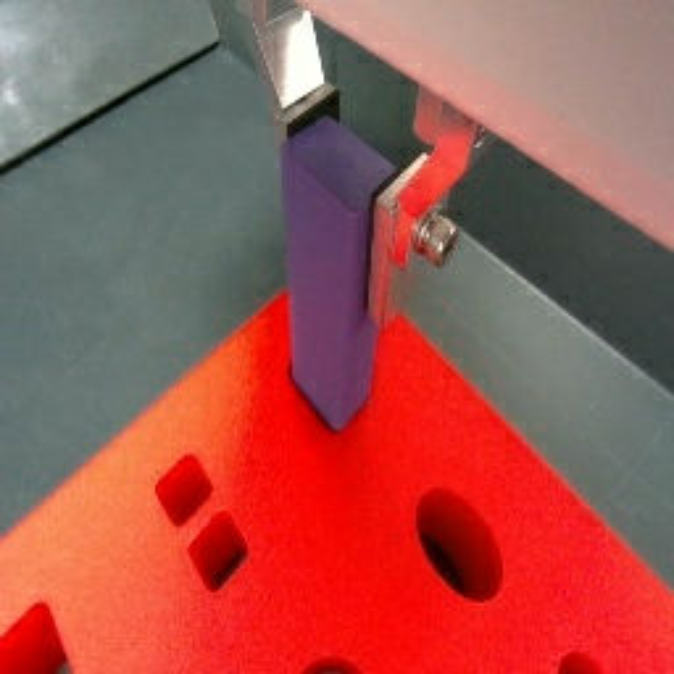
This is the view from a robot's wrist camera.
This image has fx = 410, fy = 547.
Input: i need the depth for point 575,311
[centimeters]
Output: 27.0 cm
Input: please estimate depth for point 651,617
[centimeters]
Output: 15.0 cm
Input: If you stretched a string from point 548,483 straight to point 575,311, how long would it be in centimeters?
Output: 13.5 cm
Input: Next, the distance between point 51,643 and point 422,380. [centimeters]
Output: 18.0 cm
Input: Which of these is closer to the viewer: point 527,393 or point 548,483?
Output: point 548,483
